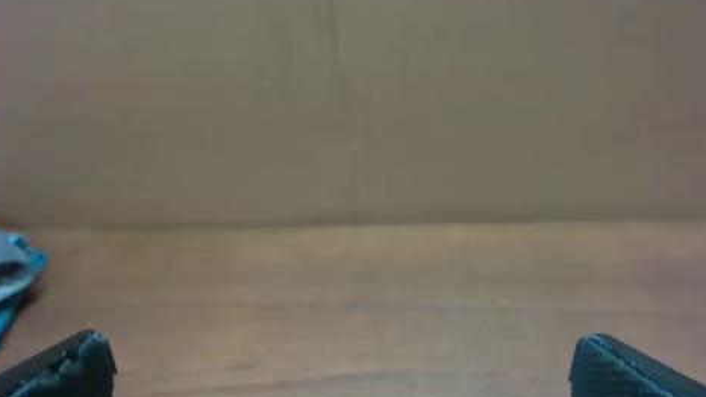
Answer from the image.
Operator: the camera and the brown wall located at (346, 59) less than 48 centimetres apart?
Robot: No.
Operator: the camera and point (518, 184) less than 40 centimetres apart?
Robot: No.
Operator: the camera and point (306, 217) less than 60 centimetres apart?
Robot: No.
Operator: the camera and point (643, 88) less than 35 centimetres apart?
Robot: No.
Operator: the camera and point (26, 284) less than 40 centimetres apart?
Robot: No.
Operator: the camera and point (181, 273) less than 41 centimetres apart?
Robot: No.
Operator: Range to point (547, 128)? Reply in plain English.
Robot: Approximately 63.8 centimetres.
